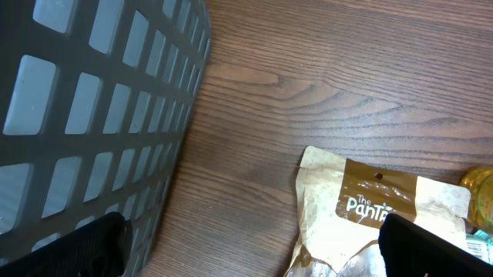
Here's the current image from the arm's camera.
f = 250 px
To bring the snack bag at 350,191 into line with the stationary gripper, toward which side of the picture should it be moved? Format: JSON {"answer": "left"}
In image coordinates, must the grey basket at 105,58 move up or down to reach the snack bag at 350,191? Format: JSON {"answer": "down"}
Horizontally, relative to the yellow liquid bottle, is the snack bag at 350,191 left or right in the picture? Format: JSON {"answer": "left"}
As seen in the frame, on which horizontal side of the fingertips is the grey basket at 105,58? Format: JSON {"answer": "left"}
